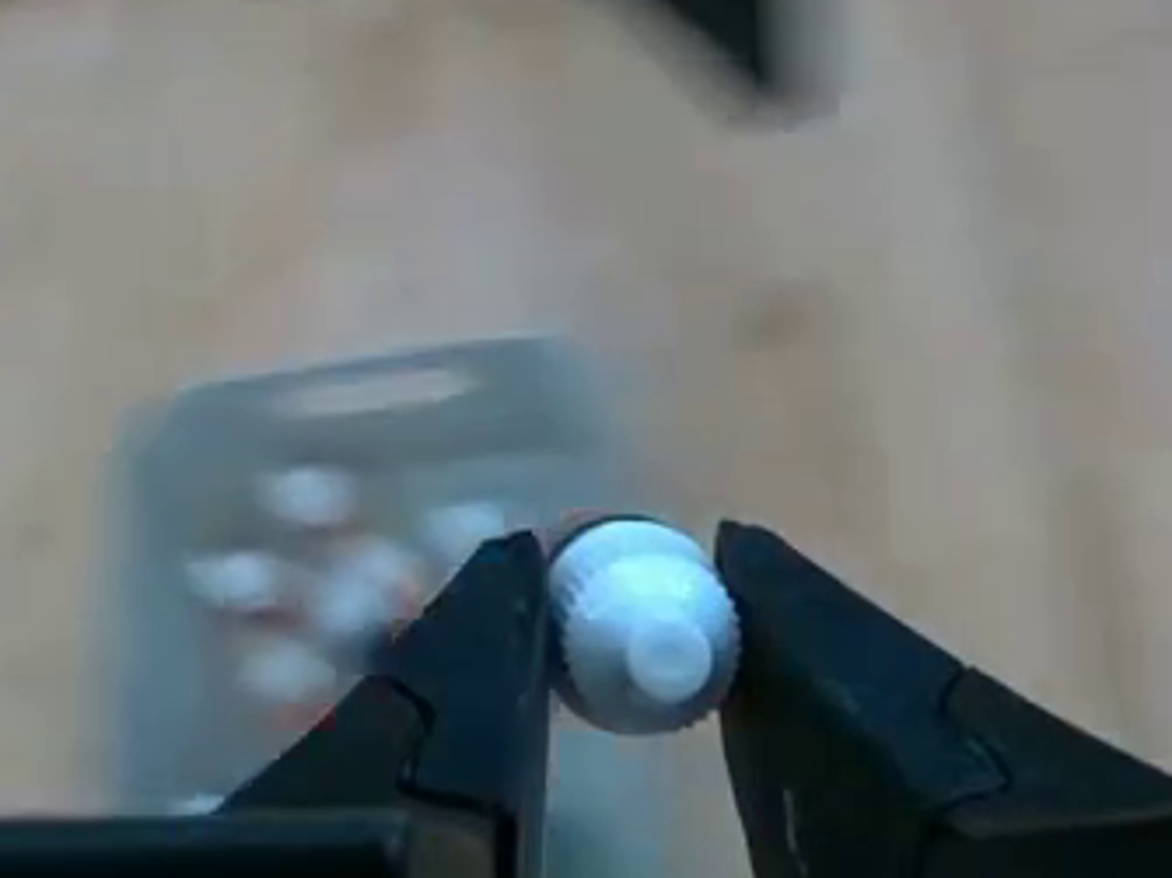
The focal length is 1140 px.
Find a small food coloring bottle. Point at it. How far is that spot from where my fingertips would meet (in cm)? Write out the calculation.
Where the fingertips would meet: at (617, 566), depth ~ 11.0 cm
Small food coloring bottle: at (634, 620), depth ~ 8.9 cm
Forward = object depth - fingertip depth = 8.9 - 11.0 = -2.1 cm
Right of the fingertips ~ 0.0 cm
Down from the fingertips ~ 0.1 cm
Total distance = sqrt(forward**2 + right**2 + down**2) = sqrt((-2.1)**2 + 0.0**2 + 0.1**2) = 2.1 cm
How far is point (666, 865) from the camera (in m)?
0.320
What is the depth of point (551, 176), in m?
0.411
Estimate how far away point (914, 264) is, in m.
0.372
